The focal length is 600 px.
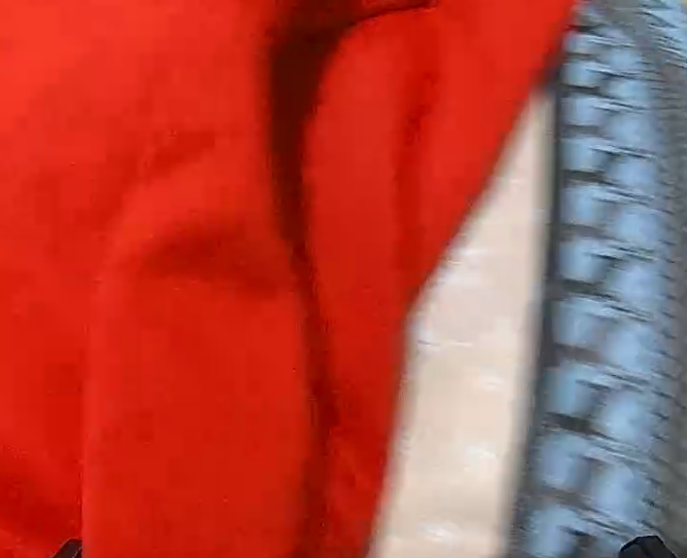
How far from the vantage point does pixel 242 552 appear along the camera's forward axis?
10.4 cm

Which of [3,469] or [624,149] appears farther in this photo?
[624,149]

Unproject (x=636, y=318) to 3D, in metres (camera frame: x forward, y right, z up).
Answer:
(0.129, 0.069, -0.008)

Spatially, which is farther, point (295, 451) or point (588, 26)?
point (588, 26)

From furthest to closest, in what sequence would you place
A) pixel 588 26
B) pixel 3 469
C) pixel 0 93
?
pixel 588 26
pixel 0 93
pixel 3 469

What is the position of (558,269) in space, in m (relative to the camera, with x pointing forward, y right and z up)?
(0.141, 0.052, 0.003)

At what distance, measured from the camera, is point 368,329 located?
134mm

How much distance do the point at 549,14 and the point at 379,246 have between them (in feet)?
0.325

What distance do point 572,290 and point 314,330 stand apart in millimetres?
62

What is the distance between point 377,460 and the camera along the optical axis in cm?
12.4

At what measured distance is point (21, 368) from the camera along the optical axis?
0.122m

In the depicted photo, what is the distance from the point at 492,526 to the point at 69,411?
96 mm

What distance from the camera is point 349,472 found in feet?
0.401

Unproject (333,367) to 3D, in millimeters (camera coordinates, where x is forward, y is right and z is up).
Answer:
(131, -2, -19)

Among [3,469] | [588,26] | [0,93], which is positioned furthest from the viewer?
[588,26]

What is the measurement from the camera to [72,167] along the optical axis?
0.130m

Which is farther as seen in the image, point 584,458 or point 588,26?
point 588,26

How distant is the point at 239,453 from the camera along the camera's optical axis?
11.2 centimetres

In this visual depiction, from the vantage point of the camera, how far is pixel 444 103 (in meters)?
0.167

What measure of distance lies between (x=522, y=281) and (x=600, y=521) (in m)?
0.060

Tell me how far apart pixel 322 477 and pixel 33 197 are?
3.71 inches

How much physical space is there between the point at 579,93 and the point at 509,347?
0.081 m

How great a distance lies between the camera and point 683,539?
10.5cm
